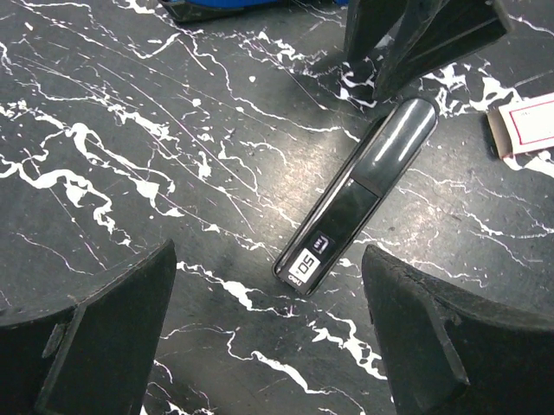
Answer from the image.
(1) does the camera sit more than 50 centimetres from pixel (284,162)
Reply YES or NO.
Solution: NO
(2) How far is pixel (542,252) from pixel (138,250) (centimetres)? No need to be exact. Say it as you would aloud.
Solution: Thirty-one centimetres
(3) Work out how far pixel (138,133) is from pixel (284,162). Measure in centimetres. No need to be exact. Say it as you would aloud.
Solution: Twelve centimetres
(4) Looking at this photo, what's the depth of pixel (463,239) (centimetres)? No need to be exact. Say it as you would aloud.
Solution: Twenty-five centimetres
